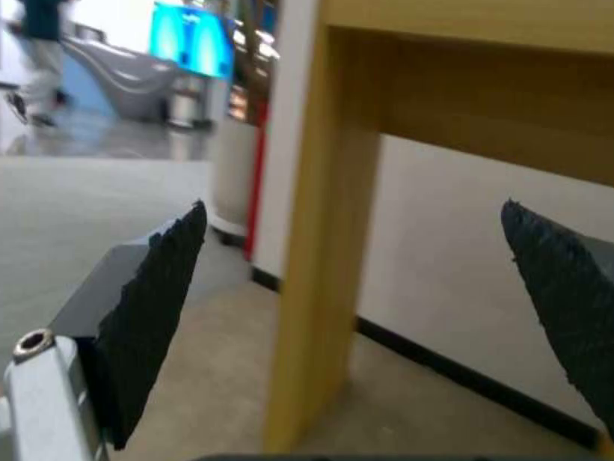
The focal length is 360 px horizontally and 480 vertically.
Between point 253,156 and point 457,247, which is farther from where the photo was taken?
point 253,156

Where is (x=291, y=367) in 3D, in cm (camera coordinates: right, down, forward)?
(-3.0, 20.0, 71.0)

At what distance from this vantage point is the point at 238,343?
3.658 ft

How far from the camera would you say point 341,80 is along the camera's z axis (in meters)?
0.643

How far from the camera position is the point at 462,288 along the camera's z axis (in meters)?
1.125

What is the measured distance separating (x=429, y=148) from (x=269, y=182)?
64.6cm

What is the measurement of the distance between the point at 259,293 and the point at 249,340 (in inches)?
12.14

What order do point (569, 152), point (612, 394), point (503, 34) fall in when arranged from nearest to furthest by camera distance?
point (612, 394) < point (503, 34) < point (569, 152)

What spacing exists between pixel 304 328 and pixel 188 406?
350mm

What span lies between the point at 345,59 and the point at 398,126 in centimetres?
29.6

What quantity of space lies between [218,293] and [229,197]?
54.8cm

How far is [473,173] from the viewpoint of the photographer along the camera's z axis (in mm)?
1074

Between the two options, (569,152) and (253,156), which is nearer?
(569,152)

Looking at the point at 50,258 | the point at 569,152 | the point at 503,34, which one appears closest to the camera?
the point at 503,34

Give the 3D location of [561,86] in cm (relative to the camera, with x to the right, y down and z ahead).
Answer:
(51.5, -21.9, 69.7)

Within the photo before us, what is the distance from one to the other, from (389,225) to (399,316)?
23.7 centimetres

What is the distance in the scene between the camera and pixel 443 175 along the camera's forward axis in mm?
1125

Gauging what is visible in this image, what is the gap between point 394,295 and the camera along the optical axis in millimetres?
1246

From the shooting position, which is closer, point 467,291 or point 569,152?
point 569,152

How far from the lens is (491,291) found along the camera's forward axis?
107.9cm

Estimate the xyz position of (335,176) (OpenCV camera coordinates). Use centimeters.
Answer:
(5.5, -7.7, 69.1)

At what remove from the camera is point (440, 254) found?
115.4 cm

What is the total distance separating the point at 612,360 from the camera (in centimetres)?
7.9
